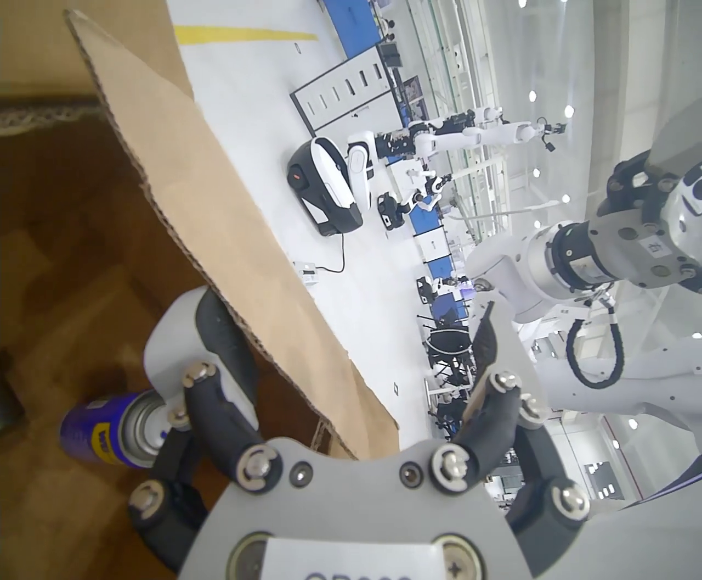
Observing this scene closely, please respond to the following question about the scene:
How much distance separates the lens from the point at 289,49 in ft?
8.669

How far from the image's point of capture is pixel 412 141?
1.704 meters

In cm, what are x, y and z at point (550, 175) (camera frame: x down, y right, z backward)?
(-313.7, 529.2, -692.1)

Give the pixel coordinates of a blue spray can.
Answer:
(108,430)

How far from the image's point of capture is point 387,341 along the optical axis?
310.3 cm

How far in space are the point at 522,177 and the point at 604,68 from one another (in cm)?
300.1

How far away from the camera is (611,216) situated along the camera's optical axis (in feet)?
0.564

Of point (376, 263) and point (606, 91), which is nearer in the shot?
point (376, 263)

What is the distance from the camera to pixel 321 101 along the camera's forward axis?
7.624ft

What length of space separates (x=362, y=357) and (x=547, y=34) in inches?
307.14

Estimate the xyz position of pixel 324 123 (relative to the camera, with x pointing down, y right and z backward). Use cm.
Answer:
(-156.8, -31.2, -243.0)

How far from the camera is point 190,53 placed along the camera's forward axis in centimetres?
127.3

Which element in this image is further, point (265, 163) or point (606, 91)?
point (606, 91)

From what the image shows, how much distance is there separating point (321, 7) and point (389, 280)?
5.616 meters

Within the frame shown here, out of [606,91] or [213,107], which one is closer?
[213,107]

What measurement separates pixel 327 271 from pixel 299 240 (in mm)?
362

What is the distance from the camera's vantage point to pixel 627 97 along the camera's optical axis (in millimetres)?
4579

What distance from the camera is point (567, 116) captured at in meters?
5.894
